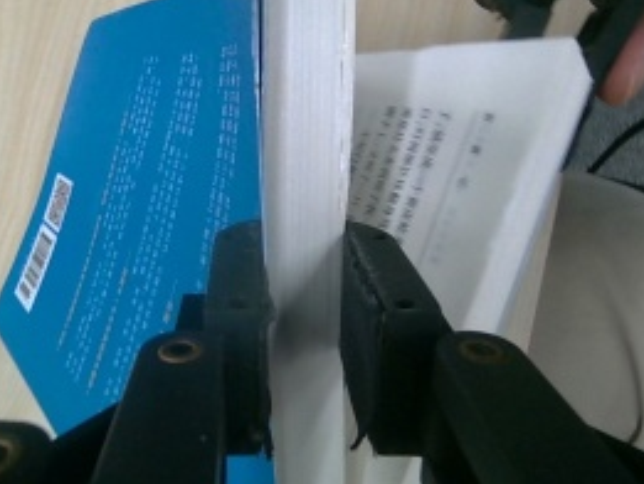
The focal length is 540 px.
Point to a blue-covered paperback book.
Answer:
(149, 233)

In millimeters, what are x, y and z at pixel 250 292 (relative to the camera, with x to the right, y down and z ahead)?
(-11, 8, 82)

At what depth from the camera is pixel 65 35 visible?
316mm

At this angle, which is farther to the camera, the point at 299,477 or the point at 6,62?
the point at 6,62

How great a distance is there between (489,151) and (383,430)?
10.0cm

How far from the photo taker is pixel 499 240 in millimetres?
148

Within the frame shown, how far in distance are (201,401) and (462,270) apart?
104mm

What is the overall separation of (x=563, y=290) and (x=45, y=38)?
39.1 centimetres

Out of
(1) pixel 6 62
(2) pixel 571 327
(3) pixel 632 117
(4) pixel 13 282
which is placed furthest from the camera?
(3) pixel 632 117

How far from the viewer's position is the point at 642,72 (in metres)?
0.172

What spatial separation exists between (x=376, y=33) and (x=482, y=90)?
0.190m

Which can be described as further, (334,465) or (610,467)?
(334,465)

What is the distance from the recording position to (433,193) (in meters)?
0.160

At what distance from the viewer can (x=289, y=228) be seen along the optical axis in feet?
0.300

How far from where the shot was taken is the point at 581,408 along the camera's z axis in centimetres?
39.9

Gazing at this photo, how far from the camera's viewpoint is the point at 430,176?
0.161 metres

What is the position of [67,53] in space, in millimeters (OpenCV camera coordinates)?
(-159, -119, 314)

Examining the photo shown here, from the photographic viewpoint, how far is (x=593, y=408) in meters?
0.398
